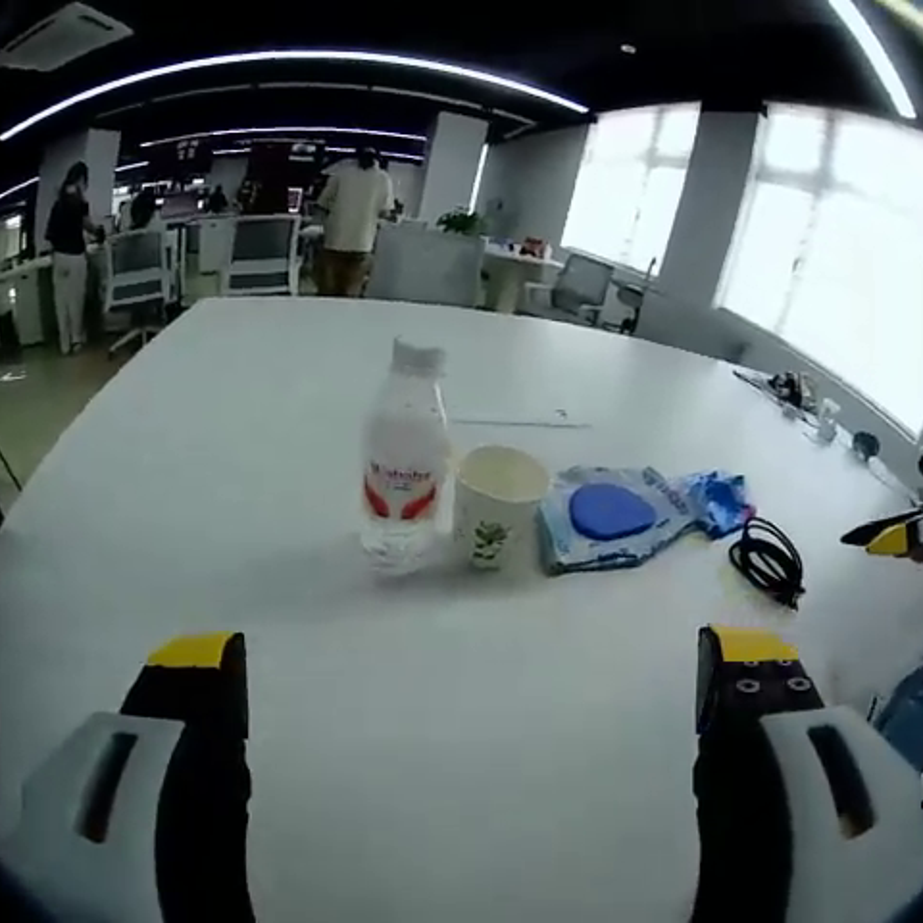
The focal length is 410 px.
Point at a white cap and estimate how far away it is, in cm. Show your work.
Pixel: (418, 360)
Opposite edges: (392, 352), (442, 365)
Span in the image = sqrt((442 - 392)^2 + (365 - 352)^2) = 52 px
True span ≈ 2.9 cm
Depth = focal length * true span / span in the image = 410 * 2.9 / 52 = 22.9 cm
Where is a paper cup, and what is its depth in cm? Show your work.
Pixel: (500, 481)
Opposite edges: (498, 567), (504, 446)
Span in the image = sqrt((504 - 498)^2 + (567 - 446)^2) = 121 px
True span ≈ 9.6 cm
Depth = focal length * true span / span in the image = 410 * 9.6 / 121 = 32.5 cm
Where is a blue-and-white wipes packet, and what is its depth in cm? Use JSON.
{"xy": [568, 552], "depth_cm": 34.1}
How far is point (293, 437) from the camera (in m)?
0.416
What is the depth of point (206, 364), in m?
0.522
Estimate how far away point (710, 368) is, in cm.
118.8
